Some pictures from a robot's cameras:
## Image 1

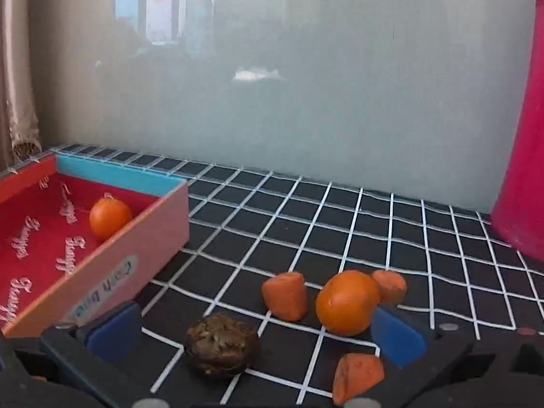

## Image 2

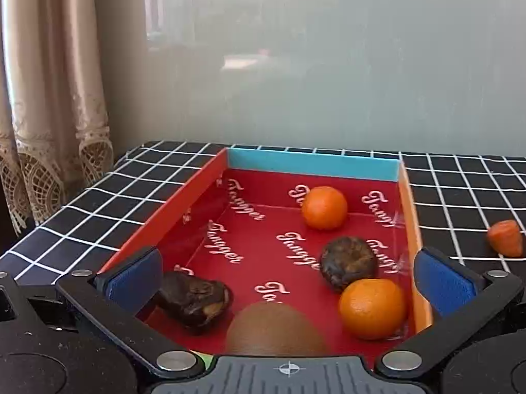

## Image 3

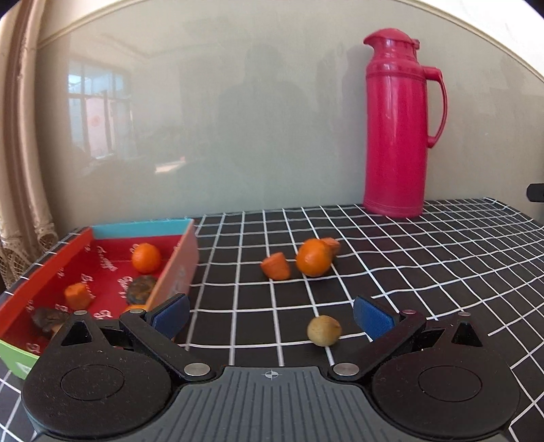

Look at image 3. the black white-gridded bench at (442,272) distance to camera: 261 millimeters.
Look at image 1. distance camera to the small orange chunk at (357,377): 159 millimeters.
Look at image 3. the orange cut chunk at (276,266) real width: 28 millimeters.
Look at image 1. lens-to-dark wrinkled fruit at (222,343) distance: 177 millimeters.
